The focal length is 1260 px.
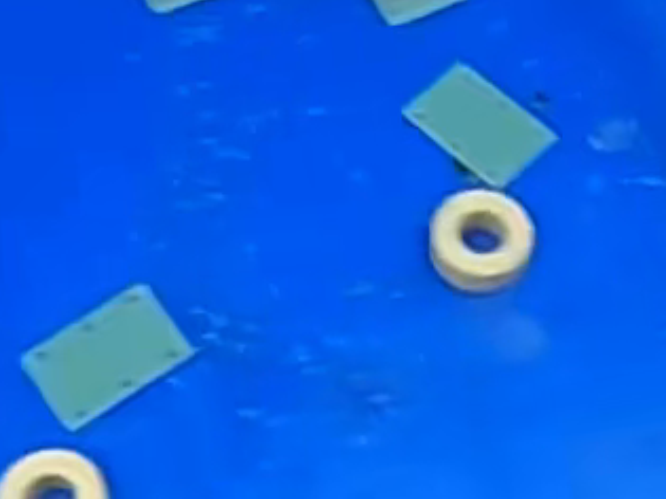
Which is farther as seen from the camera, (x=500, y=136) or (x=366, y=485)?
(x=500, y=136)

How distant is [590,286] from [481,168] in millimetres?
49

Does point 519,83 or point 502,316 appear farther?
point 519,83

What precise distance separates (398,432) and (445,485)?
19 mm

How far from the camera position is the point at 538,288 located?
1.185 ft

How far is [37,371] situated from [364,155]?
0.115 meters

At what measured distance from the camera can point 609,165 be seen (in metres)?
0.379

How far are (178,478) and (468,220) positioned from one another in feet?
0.354

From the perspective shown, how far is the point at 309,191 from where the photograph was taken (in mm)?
377

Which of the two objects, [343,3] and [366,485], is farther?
[343,3]

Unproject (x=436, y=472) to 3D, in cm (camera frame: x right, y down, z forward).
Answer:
(2.8, 6.0, 33.8)

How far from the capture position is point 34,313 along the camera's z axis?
351 mm

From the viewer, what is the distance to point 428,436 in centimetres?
34.2

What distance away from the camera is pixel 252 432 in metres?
0.341

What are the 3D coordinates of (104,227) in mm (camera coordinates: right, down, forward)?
(-66, -6, 367)

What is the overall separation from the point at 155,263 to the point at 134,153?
0.124 ft

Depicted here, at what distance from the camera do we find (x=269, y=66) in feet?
1.312

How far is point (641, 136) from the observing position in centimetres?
38.2

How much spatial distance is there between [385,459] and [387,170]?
0.091m

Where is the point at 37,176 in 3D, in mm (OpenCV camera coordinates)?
(-86, -21, 369)

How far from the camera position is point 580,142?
0.383 metres
